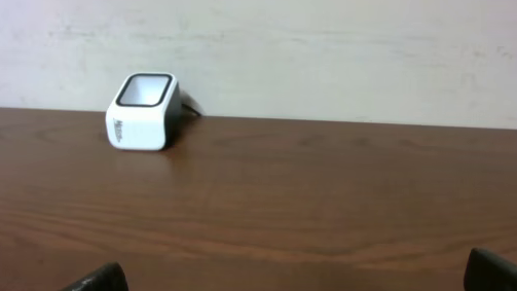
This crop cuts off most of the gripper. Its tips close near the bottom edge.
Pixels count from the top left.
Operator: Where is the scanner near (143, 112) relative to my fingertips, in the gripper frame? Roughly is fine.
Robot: 21 cm to the left; 6 cm down; 39 cm forward
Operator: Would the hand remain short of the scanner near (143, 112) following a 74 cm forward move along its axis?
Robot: Nope
